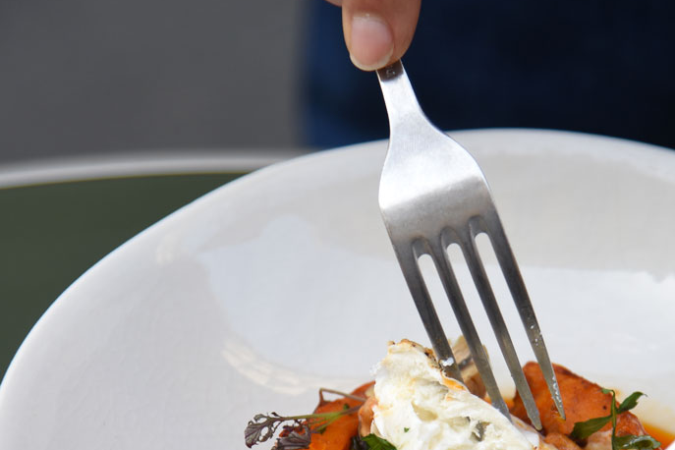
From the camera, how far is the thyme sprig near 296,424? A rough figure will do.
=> approximately 0.44 m
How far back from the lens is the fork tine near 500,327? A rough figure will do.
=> approximately 0.44 m
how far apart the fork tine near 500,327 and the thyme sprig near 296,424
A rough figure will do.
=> approximately 0.06 m
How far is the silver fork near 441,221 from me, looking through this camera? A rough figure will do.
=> approximately 0.45 m
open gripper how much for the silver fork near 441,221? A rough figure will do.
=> approximately 0.03 m
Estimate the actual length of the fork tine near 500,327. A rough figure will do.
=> approximately 0.05 m
